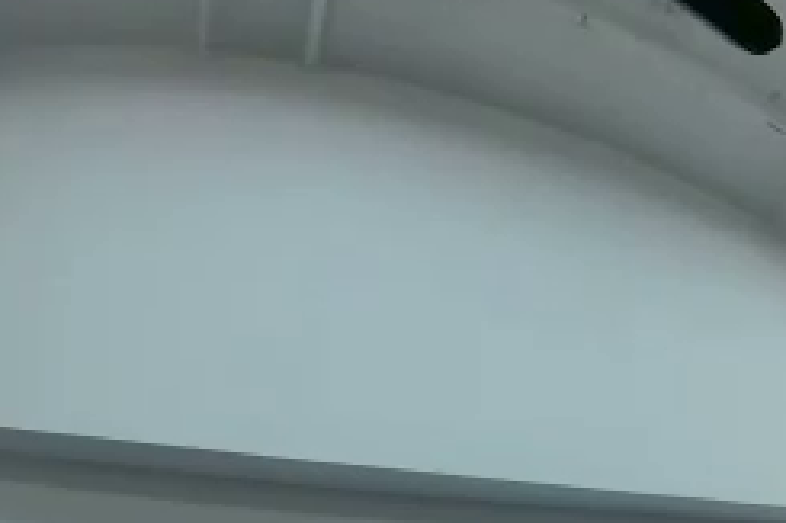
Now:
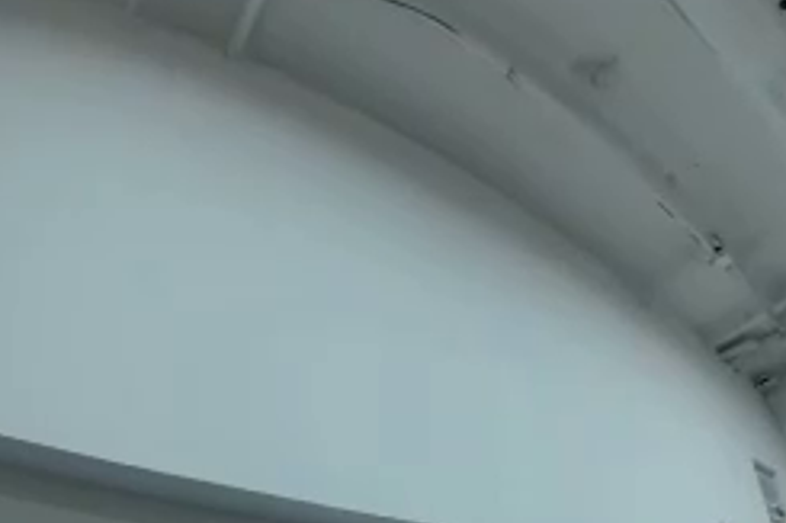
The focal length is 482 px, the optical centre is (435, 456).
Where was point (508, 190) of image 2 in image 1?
[607, 140]
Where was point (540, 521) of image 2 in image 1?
[694, 474]
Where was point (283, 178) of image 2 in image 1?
[382, 168]
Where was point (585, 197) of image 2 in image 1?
[688, 131]
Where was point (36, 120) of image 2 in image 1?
[140, 161]
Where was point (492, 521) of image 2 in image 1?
[643, 477]
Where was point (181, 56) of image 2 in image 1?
[259, 76]
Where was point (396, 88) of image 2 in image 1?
[472, 60]
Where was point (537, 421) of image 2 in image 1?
[678, 370]
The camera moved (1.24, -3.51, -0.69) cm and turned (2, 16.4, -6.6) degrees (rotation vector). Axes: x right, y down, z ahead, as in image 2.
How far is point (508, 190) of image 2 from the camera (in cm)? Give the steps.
Match in image 1: (607, 140)
Lens distortion: too large to triangulate
Depth by eye ≈ 211.4 cm
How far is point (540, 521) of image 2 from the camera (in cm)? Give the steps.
Match in image 1: (694, 474)
Lens distortion: too large to triangulate
Depth by eye ≈ 136.1 cm
